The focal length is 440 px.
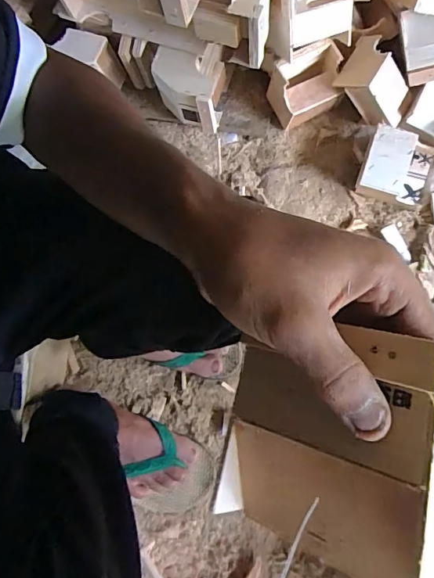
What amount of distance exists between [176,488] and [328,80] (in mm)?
648

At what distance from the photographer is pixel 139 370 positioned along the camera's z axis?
713 mm

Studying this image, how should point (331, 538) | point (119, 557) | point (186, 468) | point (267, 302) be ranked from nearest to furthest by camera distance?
point (267, 302)
point (331, 538)
point (119, 557)
point (186, 468)

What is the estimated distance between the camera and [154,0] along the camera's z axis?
0.434 metres

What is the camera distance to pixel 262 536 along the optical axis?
667 mm

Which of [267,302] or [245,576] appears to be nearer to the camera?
[267,302]

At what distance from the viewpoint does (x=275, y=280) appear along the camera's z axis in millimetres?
179

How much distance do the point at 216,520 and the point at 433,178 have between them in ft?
1.994

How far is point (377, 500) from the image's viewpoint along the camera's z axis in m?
0.192

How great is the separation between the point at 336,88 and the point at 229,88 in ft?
0.597

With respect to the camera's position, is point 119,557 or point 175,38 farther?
point 175,38

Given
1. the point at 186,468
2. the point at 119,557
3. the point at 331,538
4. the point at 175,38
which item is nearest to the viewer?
the point at 331,538

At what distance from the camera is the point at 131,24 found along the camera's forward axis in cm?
61.6

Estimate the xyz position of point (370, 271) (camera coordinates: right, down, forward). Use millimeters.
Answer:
(65, -8, 186)

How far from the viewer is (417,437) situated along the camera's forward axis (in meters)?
0.183

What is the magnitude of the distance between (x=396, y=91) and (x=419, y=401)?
0.602 metres

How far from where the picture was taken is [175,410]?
0.697 meters

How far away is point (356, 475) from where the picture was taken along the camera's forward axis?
0.197 metres

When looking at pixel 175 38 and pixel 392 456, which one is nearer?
pixel 392 456

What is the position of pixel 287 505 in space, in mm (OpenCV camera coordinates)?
(35, 103, 233)

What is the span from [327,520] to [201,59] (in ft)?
1.994

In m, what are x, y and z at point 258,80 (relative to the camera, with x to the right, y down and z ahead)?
(0.071, -0.359, 0.715)

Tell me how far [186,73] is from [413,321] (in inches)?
22.13
